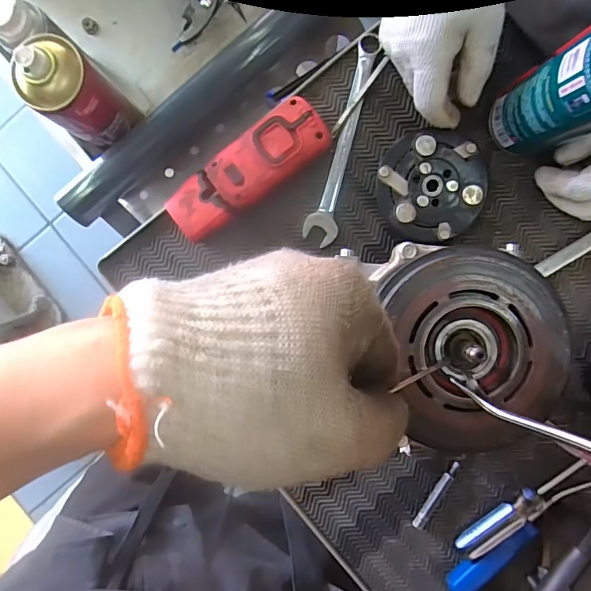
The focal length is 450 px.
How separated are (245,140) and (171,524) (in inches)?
14.04

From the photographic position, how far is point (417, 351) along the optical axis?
0.800ft

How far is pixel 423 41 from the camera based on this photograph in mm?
333

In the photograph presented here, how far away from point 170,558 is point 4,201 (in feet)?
4.29

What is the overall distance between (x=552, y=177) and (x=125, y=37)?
0.49 m

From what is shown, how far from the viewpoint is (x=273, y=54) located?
0.49m

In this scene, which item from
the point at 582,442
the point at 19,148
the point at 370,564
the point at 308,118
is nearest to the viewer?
the point at 582,442

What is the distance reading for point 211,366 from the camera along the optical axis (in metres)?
0.14

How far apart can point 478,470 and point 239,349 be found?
39.2 cm

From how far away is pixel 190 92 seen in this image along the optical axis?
45.3cm

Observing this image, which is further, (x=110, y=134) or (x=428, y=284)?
(x=110, y=134)

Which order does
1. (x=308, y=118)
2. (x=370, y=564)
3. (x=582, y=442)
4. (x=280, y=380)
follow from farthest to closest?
(x=370, y=564)
(x=308, y=118)
(x=582, y=442)
(x=280, y=380)

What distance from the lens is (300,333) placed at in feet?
0.50

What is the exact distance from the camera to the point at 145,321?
140mm

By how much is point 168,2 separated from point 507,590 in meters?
0.72

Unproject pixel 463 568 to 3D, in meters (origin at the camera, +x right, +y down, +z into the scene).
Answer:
(0.161, 0.263, 0.433)

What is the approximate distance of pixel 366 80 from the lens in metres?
0.42

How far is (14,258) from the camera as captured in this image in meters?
1.30

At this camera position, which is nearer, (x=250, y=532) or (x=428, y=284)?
(x=428, y=284)

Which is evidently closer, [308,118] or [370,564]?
[308,118]

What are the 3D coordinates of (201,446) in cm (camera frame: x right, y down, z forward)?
(-3.0, 4.7, 14.1)

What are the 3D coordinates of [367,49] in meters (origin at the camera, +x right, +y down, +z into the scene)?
(0.066, -0.228, 0.417)

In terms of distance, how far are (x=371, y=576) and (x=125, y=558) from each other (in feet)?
0.79
